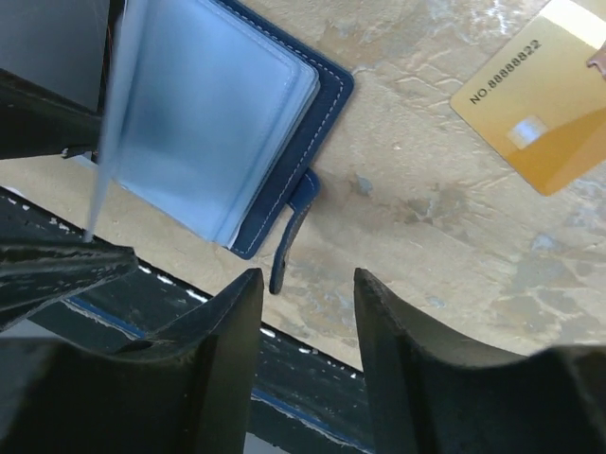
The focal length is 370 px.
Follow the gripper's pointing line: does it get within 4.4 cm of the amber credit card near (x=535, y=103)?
no
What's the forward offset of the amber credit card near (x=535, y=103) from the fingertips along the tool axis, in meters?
0.031 m
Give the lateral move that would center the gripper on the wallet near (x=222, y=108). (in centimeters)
left 3.2 cm
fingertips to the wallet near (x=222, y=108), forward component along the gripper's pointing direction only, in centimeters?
4.5 cm
